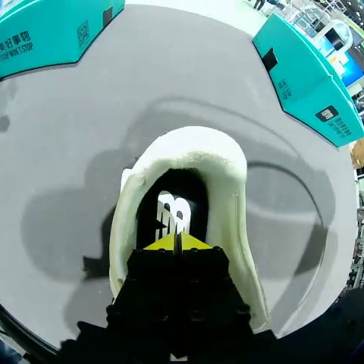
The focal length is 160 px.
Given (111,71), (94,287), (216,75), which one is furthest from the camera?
(216,75)

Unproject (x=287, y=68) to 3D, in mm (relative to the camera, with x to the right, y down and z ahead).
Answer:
(233, -242, 225)

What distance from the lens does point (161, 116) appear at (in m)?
0.188

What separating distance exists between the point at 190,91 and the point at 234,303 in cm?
24.0

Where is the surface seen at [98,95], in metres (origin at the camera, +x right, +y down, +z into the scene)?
(-0.109, -0.112, 0.169)

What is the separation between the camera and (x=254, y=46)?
31.3cm

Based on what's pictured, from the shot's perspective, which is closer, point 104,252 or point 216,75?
point 104,252

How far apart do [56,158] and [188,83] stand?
0.208 metres

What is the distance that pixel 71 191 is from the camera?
0.144 m

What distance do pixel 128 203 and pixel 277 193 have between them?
22.0 centimetres

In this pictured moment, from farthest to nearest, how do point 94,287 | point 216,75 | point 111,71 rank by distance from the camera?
point 216,75 → point 111,71 → point 94,287

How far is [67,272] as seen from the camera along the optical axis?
0.125m

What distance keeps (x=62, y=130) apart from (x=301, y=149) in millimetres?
415

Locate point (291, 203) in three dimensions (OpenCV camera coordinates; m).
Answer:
(0.187, 0.039, 0.228)

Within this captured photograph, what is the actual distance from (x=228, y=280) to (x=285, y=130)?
0.300 m

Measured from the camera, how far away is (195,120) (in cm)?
20.0

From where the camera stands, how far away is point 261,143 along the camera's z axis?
22.8 cm

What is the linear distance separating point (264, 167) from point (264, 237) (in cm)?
10.5

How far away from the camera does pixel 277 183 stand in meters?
0.223

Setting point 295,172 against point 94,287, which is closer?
point 94,287

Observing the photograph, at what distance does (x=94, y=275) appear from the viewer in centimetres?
13.5

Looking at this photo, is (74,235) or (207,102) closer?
(74,235)

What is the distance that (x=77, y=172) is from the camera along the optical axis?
15.0 centimetres
